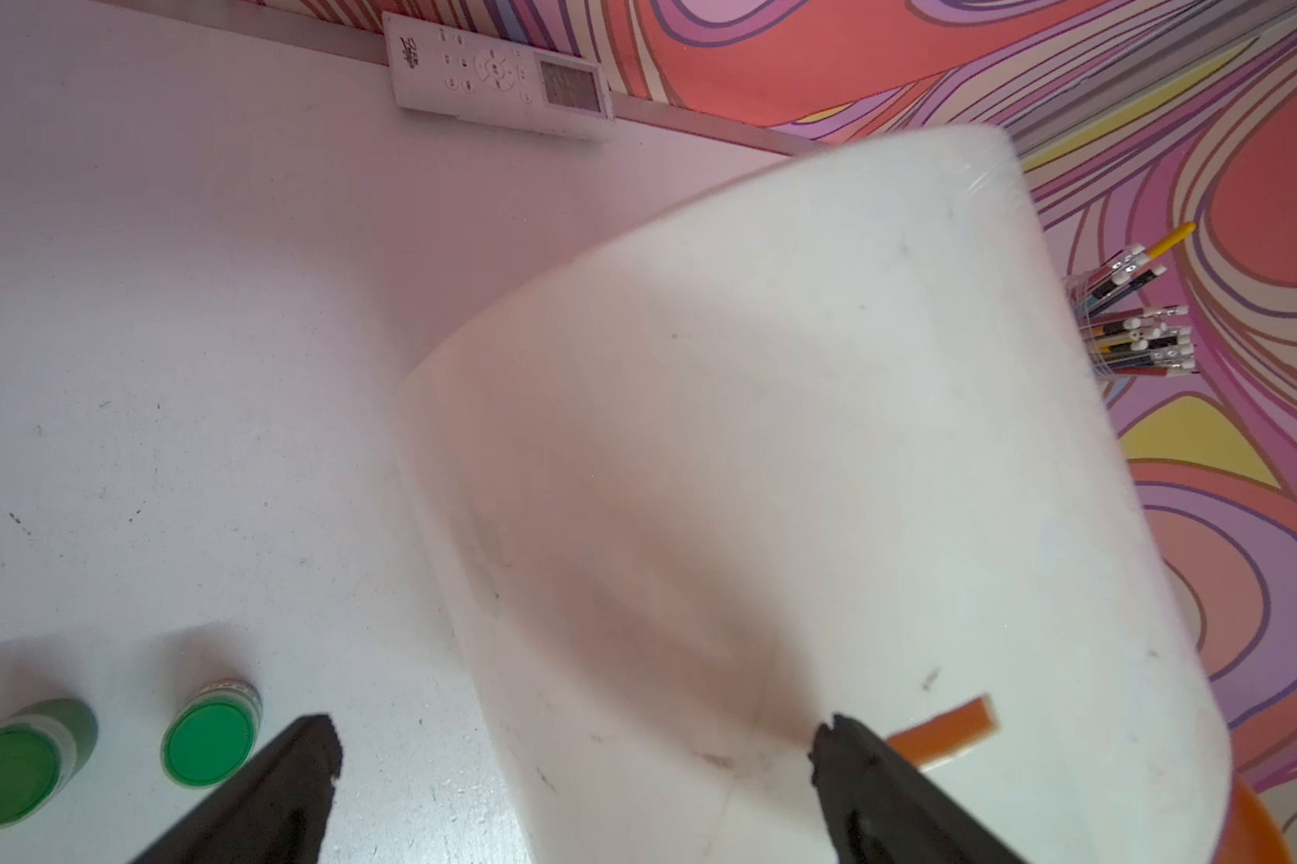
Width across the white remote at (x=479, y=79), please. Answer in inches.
~2.2 in
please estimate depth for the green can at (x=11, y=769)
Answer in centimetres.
~18.8 cm
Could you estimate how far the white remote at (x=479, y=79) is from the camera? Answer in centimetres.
~32.6 cm
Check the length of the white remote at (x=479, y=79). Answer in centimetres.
~15.0 cm
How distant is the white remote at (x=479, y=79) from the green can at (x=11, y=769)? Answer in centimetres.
~38.6 cm
